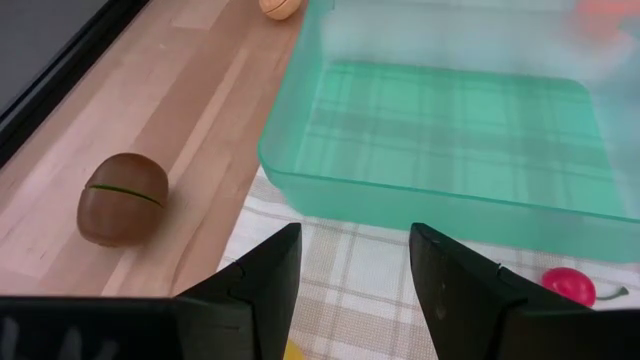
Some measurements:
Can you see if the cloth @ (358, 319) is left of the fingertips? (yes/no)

No.

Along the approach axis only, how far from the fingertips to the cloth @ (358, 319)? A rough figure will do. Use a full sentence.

Ignoring sideways offset, the cloth @ (358, 319) is ahead of the fingertips along the gripper's axis by 6 centimetres.

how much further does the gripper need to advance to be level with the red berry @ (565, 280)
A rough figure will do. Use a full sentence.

In the pointing direction, the distance still to close between the jaws and the red berry @ (565, 280) is 7 centimetres.

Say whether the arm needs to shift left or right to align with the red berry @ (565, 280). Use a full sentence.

The lateral correction needed for the red berry @ (565, 280) is to the right.

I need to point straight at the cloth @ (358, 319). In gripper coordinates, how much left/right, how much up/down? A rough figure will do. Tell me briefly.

You'd move 1 centimetre to the right and 9 centimetres down.

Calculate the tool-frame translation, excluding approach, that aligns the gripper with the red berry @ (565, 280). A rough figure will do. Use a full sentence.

It's 14 centimetres to the right and 7 centimetres down in the gripper's frame.

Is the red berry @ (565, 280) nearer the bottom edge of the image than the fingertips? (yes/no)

Yes.

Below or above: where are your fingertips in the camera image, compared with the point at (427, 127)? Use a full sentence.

In the camera image, the fingertips are below the point at (427, 127).

